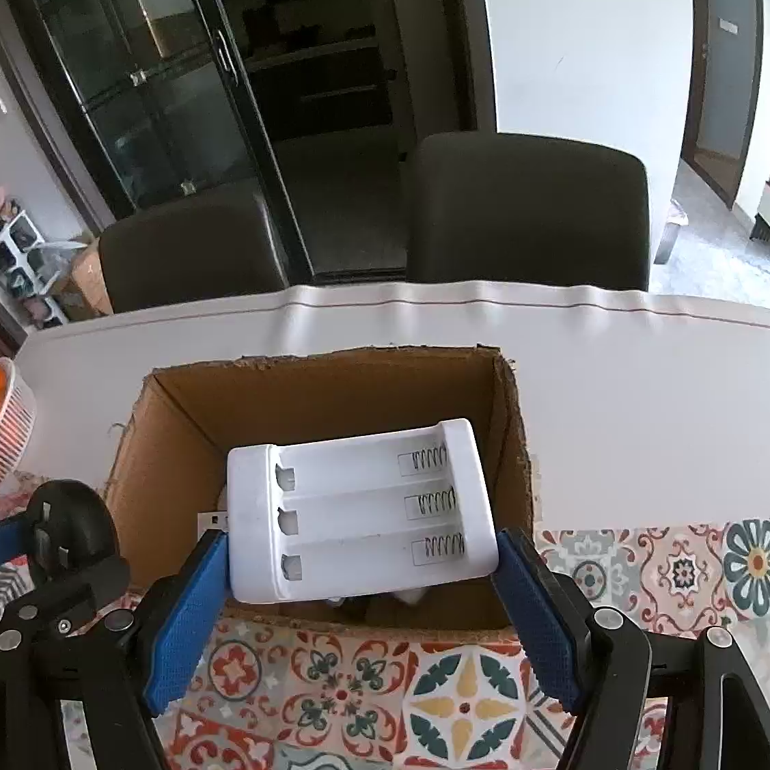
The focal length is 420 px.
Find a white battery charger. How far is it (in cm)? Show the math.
Location: (356, 520)
Edge pixels: (228, 532), (488, 498)
Apparent size = sqrt((488 - 228)^2 + (532 - 498)^2) = 262 px
Actual size: about 7.2 cm
Distance from the camera = focal length * actual size / apparent size = 420 * 7.2 / 262 = 11.5 cm
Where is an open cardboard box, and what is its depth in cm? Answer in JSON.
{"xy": [315, 391], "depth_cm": 25.8}
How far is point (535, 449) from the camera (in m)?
0.343
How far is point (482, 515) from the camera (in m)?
0.108
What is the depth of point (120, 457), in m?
0.231
